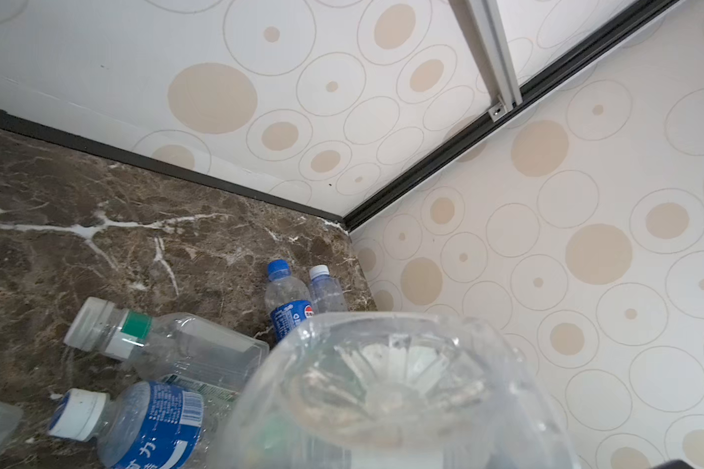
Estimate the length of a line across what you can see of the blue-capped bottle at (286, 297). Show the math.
Physical size ≈ 6.0 cm
Endpoints: (265, 304), (308, 290)
Size in pixels = √((308 - 265)² + (304 - 290)²) = 45 px
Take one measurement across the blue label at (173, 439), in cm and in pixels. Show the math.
Physical size ≈ 4.2 cm
Endpoints: (141, 425), (193, 448)
Size in pixels = √((193 - 141)² + (448 - 425)²) = 57 px
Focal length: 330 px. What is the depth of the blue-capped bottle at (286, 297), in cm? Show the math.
Distance = focal length × physical size / size in pixels = 330 × 6.0 / 45 = 44.0 cm
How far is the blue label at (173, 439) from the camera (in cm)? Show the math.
Distance = focal length × physical size / size in pixels = 330 × 4.2 / 57 = 24.3 cm
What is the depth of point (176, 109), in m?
0.42
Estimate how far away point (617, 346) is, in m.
0.60
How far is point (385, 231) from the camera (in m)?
0.82
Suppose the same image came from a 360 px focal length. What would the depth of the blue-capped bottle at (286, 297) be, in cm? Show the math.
Distance = focal length × physical size / size in pixels = 360 × 6.0 / 45 = 48.0 cm
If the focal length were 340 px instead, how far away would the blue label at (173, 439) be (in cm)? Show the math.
Distance = focal length × physical size / size in pixels = 340 × 4.2 / 57 = 25.1 cm
